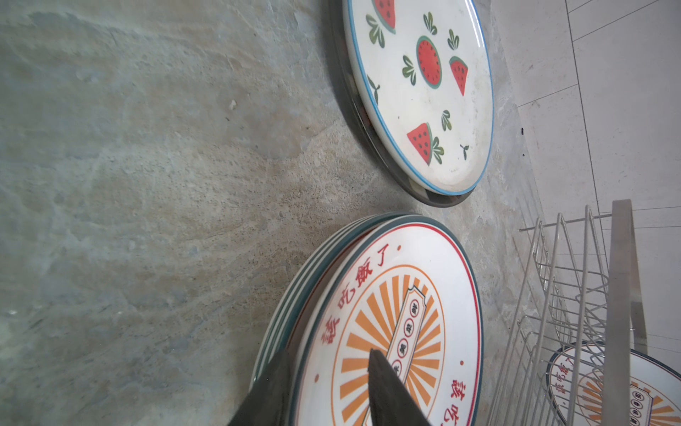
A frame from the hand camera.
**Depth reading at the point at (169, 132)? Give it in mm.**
110 millimeters

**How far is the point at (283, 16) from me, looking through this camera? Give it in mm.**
147 millimeters

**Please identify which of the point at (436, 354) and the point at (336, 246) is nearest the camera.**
The point at (336, 246)

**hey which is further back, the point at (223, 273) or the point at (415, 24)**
The point at (415, 24)

